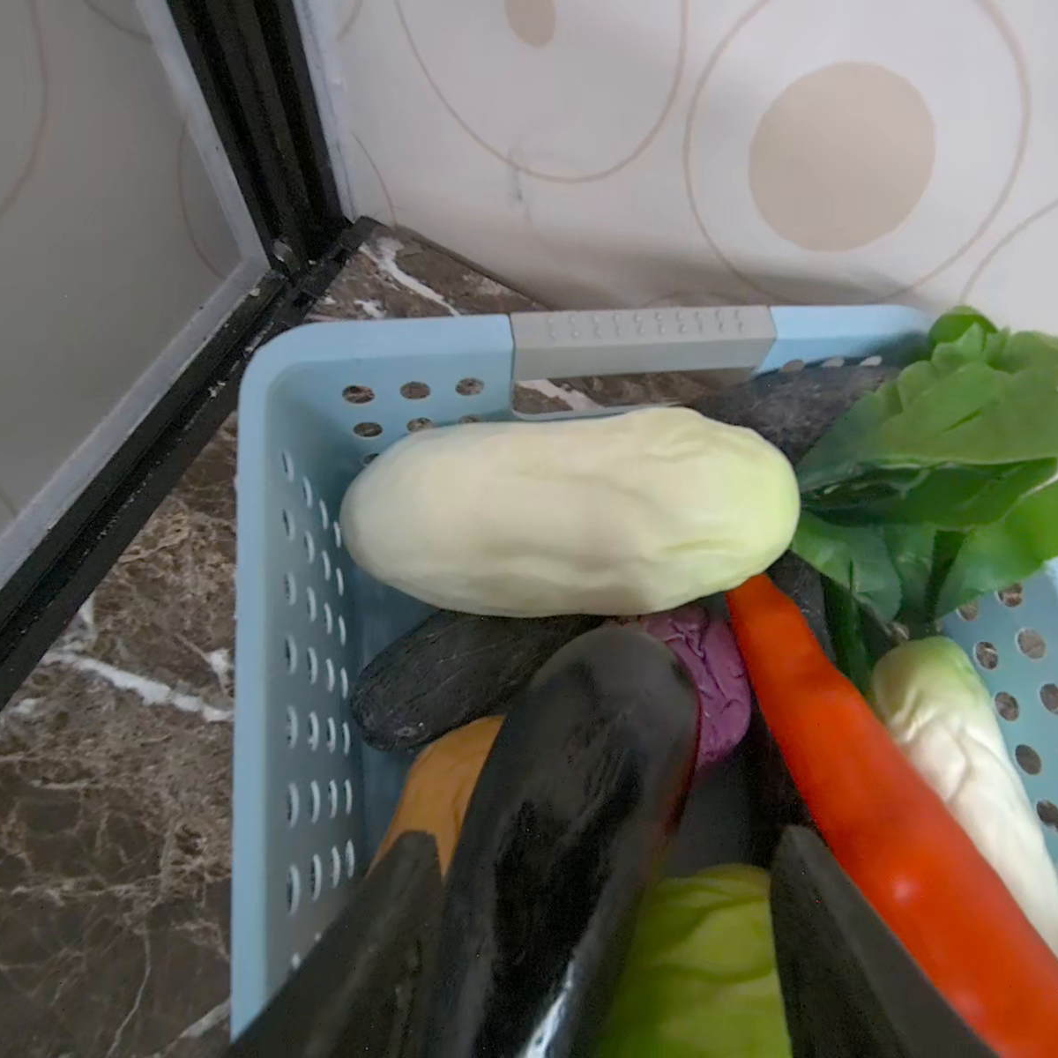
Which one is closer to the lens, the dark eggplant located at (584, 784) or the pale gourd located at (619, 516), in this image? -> dark eggplant
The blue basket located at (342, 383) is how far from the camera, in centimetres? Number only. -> 15.3
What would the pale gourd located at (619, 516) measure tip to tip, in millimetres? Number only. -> 121
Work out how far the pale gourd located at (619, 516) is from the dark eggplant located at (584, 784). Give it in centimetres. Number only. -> 5.7
